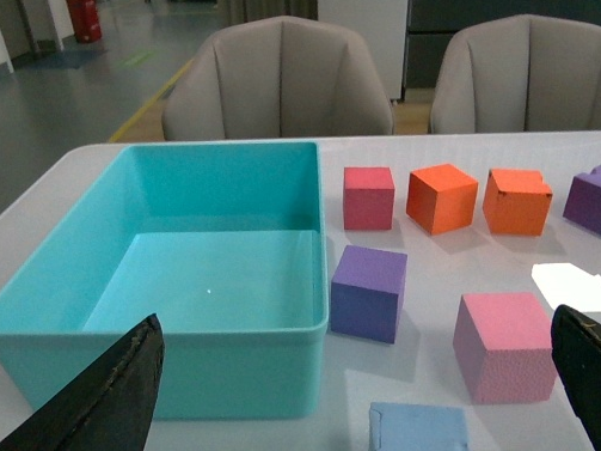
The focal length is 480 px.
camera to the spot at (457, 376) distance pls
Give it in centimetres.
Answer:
40.3 centimetres
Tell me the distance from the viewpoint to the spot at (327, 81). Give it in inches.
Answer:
39.7 inches
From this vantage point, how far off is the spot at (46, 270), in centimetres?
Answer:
39.9 centimetres
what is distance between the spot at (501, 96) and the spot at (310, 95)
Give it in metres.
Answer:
0.418 metres
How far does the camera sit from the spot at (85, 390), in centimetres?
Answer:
7.7 centimetres
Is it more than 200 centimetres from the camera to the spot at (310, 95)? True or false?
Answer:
false
